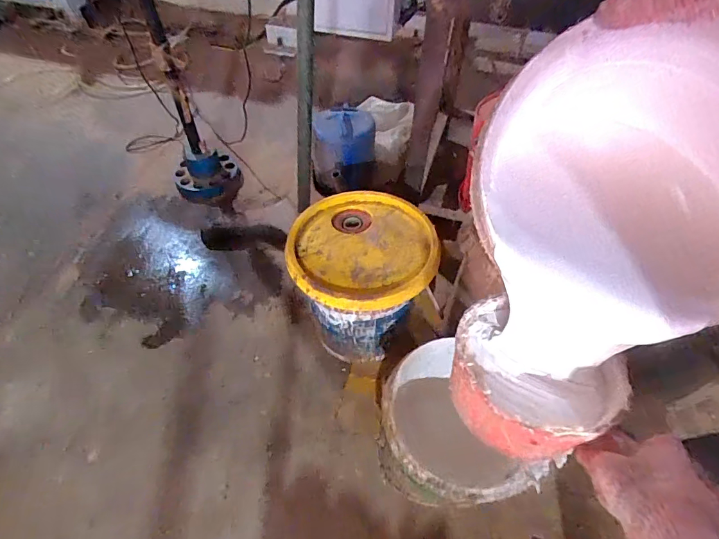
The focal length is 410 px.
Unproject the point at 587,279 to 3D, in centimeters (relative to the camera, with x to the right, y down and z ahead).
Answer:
(22.7, 1.0, 40.8)

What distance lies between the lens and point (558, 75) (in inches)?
19.08

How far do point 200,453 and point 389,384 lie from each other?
437 mm

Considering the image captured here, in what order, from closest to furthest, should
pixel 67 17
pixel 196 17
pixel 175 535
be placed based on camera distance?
pixel 175 535
pixel 67 17
pixel 196 17

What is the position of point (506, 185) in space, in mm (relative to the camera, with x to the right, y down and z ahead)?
(171, -98, 476)

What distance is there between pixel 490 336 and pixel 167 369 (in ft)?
2.58

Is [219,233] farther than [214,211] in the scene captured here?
No

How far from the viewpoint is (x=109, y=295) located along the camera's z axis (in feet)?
3.56

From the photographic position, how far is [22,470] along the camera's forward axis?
2.663ft

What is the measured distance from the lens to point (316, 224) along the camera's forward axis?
84.6 cm

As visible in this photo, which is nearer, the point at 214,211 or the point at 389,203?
the point at 389,203

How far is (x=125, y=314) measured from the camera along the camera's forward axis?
1062mm

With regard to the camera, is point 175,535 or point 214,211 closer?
point 175,535

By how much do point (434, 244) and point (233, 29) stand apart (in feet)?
6.07

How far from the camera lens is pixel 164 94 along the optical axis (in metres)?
1.50

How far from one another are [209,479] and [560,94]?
894mm

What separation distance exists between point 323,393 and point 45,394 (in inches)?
24.20

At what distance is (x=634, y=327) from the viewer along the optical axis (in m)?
0.39

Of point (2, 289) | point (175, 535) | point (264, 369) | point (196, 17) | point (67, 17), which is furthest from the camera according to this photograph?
point (196, 17)

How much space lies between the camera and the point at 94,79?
4.855 ft

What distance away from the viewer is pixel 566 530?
2.642ft

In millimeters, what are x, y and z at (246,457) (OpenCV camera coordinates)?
(-236, 390, 855)

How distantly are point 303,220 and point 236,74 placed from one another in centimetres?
103.7
